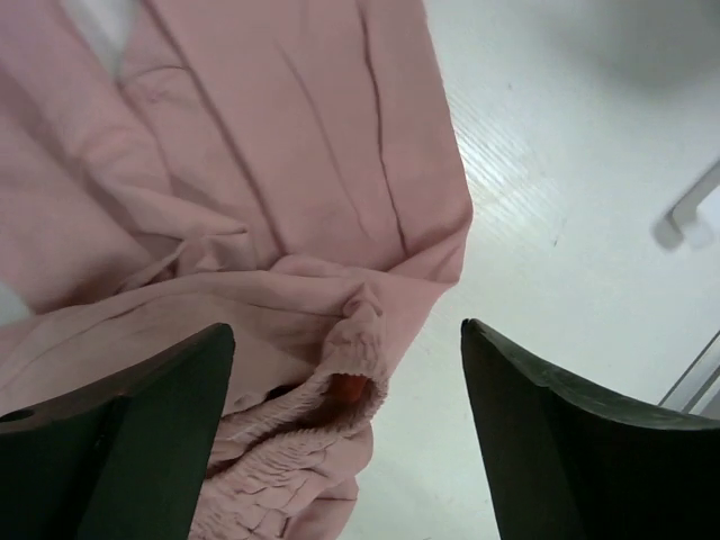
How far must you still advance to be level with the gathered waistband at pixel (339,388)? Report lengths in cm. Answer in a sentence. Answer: The gathered waistband at pixel (339,388) lies ahead of the gripper tips, along the gripper axis, by 2.5 centimeters.
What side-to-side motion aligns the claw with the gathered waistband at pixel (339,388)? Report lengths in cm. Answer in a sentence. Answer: Centering the tool tip on the gathered waistband at pixel (339,388) calls for a sideways translation of 0.7 centimeters left.
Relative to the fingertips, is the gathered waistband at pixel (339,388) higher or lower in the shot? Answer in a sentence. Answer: In the shot, the gathered waistband at pixel (339,388) appears lower than the fingertips.
